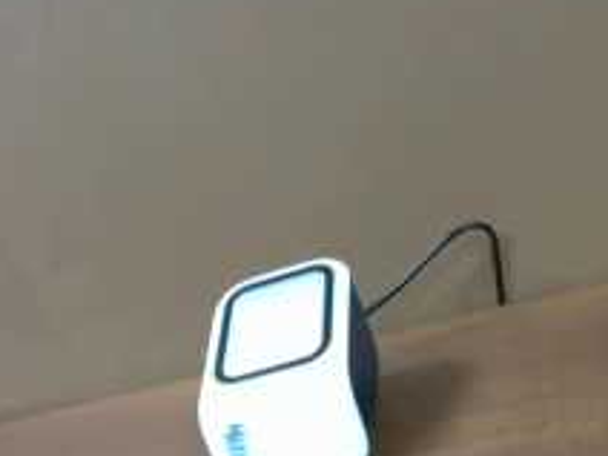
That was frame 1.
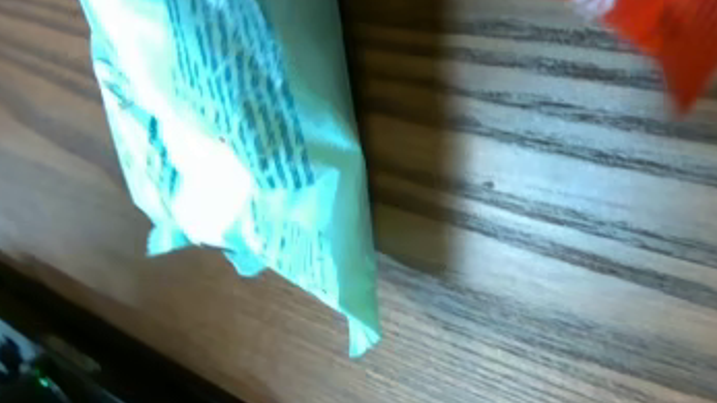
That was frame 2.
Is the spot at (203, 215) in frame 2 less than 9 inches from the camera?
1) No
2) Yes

2

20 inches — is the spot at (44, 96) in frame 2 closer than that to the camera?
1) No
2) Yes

2

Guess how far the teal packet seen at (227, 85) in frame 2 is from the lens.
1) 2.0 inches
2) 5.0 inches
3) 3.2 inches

2

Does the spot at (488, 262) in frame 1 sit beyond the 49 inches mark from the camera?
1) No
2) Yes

1

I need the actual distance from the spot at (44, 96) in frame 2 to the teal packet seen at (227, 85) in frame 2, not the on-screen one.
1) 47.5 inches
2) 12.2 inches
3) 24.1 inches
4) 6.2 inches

4

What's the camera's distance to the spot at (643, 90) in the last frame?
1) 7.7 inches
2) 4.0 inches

2

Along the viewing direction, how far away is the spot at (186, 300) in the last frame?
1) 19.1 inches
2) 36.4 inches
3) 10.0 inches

3

